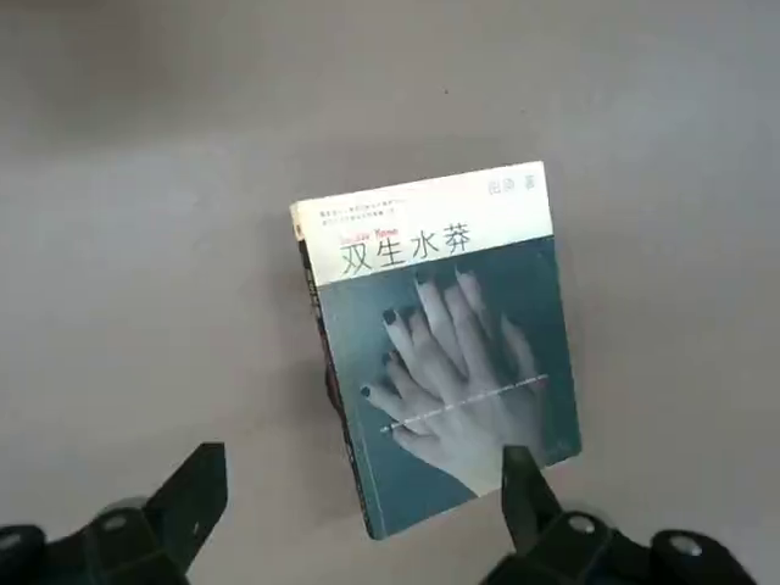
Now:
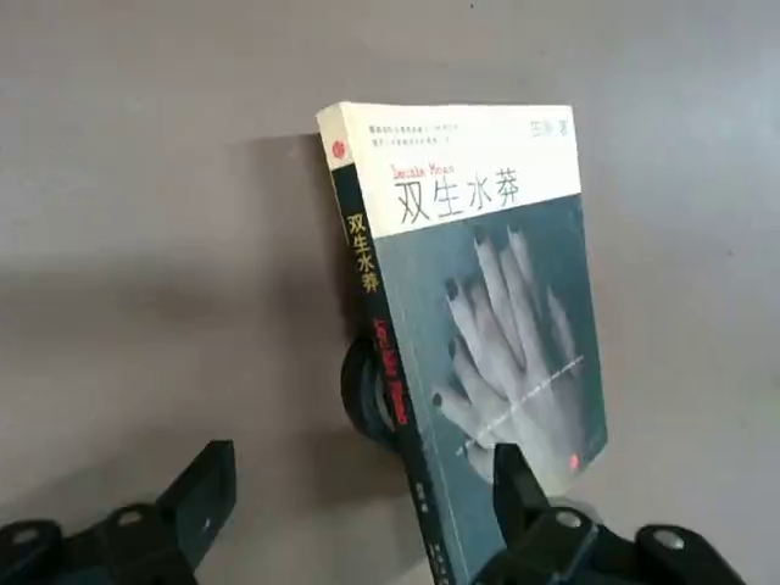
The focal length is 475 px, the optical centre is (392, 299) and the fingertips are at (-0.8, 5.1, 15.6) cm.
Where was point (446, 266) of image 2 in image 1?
[385, 301]
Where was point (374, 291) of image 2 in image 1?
[319, 318]
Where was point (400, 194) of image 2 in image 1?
[345, 254]
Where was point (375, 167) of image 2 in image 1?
[323, 239]
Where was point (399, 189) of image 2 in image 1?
[344, 251]
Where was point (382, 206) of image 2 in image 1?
[326, 264]
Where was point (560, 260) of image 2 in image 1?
[520, 292]
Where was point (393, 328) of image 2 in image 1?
[328, 342]
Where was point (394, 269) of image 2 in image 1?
[333, 304]
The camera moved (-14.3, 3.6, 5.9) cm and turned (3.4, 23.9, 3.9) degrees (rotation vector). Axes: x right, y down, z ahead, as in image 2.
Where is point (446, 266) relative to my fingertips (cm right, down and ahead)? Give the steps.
In image 1: (385, 301)
Lens distortion: small
Without the rotation = (385, 301) rotated by (-3.4, -23.9, -3.9) degrees = (174, 339)
Shift in x = 174 - 446 = -272 px
Pixels from centre = 174 - 392 = -218 px
Depth = (focal length × move right - pixels from centre × move ahead) / shift = (475 × (-14.3) - (-218) × 5.9) / (-272) = (-6792.5 - (-1286.2)) / (-272) = -5506.3 / (-272) = 20.2 cm
Right of the camera = (x - centre x) × depth / focal length = (446 - 392) × 20.2 / 475 = 2.3 cm
Down from the camera = (y - centre y) × depth / focal length = (266 - 299) × 20.2 / 475 = -1.4 cm
Offset = (right, down, depth) - fingertips = (2.3, -1.4, 20.2) - (-0.8, 5.1, 15.6) = (3.1, -6.5, 4.6) cm
Would the fingertips close on that exact spot? no
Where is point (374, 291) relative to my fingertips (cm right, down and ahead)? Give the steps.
In image 1: (319, 318)
Lens distortion: small
Without the rotation = (319, 318) rotated by (-3.4, -23.9, -3.9) degrees = (90, 366)
Shift in x = 90 - 374 = -284 px
Pixels from centre = 90 - 392 = -302 px
Depth = (focal length × move right - pixels from centre × move ahead) / shift = (475 × (-14.3) - (-302) × 5.9) / (-284) = (-6792.5 - (-1781.8)) / (-284) = -5010.7 / (-284) = 17.6 cm
Right of the camera = (x - centre x) × depth / focal length = (374 - 392) × 17.6 / 475 = -0.7 cm
Down from the camera = (y - centre y) × depth / focal length = (291 - 299) × 17.6 / 475 = -0.3 cm
Offset = (right, down, depth) - fingertips = (-0.7, -0.3, 17.6) - (-0.8, 5.1, 15.6) = (0.1, -5.4, 2.0) cm
Would the fingertips close on that exact spot? no
